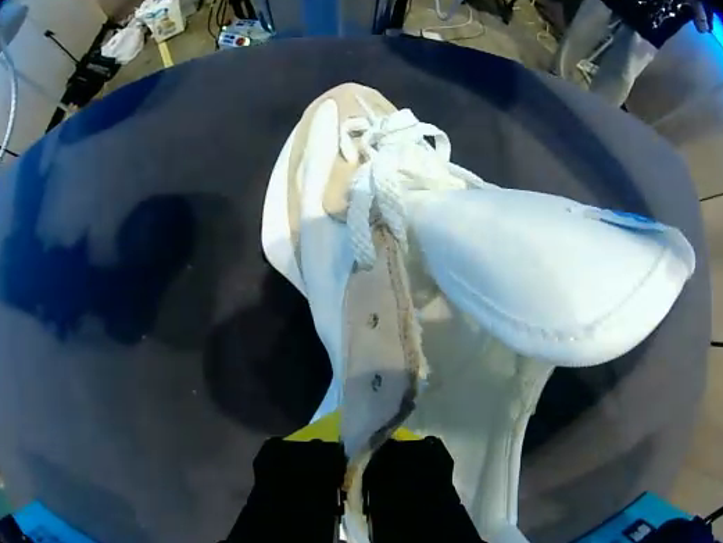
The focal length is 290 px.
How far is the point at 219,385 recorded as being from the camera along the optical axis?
0.649 ft

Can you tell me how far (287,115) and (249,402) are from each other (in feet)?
0.789

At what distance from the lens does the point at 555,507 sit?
0.197m

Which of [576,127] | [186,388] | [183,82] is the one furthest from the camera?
[576,127]

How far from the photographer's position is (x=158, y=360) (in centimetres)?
19.7

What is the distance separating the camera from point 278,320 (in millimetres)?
207

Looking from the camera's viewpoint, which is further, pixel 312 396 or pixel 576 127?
pixel 576 127

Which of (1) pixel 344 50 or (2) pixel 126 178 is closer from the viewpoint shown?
(2) pixel 126 178

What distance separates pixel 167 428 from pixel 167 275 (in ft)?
0.444

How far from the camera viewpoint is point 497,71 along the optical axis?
251 mm

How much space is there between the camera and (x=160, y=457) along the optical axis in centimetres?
18.3

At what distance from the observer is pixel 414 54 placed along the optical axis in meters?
0.245

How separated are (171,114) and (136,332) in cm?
21.7

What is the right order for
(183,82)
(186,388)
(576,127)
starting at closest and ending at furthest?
(186,388), (183,82), (576,127)

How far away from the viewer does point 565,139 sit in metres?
0.246

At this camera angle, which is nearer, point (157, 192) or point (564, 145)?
point (157, 192)

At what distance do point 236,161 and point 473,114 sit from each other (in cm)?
22.0

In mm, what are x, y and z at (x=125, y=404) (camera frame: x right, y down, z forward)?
(-223, 119, 188)

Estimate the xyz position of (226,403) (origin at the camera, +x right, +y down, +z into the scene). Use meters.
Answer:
(-0.106, 0.102, 0.196)

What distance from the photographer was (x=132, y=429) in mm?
185

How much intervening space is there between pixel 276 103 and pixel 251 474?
1.066ft

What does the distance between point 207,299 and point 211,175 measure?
0.343 feet

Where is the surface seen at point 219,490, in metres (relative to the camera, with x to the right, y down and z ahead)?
(-0.127, 0.192, 0.184)
